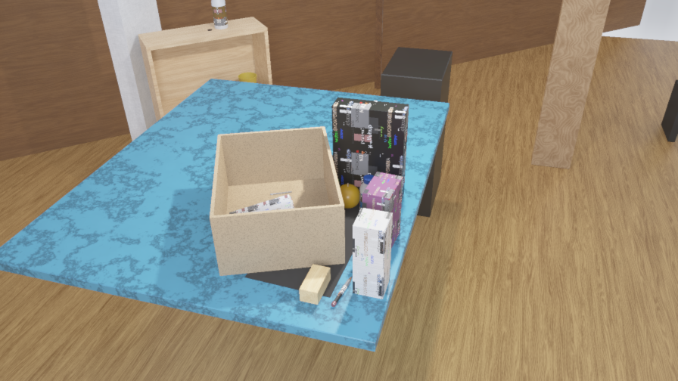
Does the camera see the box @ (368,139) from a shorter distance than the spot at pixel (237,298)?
nope
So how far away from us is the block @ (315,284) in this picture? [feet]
4.1 feet
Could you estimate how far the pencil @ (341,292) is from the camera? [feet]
4.2 feet
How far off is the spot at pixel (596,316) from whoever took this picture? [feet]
7.6 feet
